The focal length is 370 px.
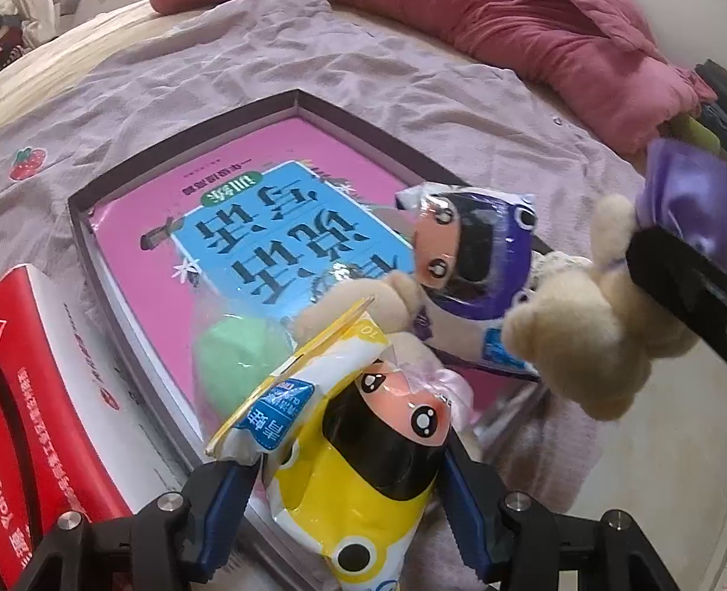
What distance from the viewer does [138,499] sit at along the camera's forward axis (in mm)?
78

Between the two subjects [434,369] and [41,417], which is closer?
[41,417]

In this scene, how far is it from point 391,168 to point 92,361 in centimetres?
24.4

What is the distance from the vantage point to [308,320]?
147 millimetres

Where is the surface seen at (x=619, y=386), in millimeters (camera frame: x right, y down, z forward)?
(82, 26, 92)

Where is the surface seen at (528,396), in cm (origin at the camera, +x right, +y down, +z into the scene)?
(8.2, 4.8, 16.2)

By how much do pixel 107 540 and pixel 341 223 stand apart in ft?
0.716

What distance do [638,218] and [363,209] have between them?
0.623ft

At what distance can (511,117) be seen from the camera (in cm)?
35.2

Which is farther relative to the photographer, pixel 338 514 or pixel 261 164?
pixel 261 164

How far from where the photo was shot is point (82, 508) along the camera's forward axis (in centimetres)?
6.5

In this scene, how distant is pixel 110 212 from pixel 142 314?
10.5 cm

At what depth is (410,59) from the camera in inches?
16.13

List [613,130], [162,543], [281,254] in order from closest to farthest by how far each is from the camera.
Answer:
[162,543] → [281,254] → [613,130]

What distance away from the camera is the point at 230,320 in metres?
0.134

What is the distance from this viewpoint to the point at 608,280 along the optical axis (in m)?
0.091

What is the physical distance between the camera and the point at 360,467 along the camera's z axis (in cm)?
9.0

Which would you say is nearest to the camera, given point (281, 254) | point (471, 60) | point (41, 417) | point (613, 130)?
point (41, 417)

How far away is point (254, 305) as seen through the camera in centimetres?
19.8

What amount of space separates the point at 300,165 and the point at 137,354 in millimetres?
188

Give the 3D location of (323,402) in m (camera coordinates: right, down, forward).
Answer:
(-0.011, 0.029, 0.096)

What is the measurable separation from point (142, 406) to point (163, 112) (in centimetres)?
33.1
